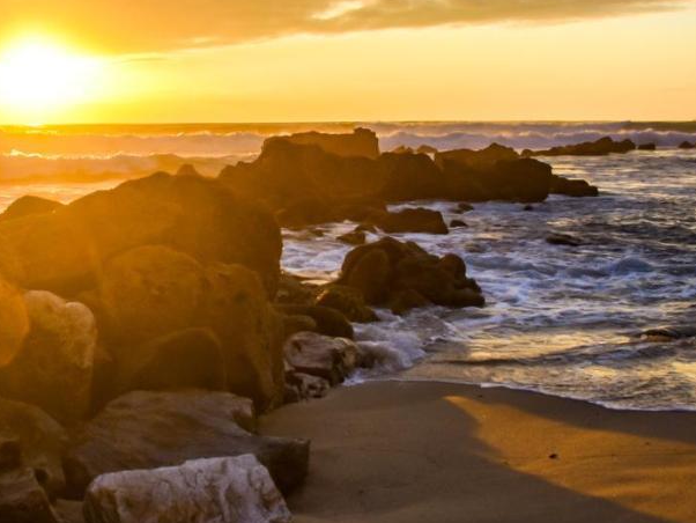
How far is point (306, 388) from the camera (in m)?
7.395
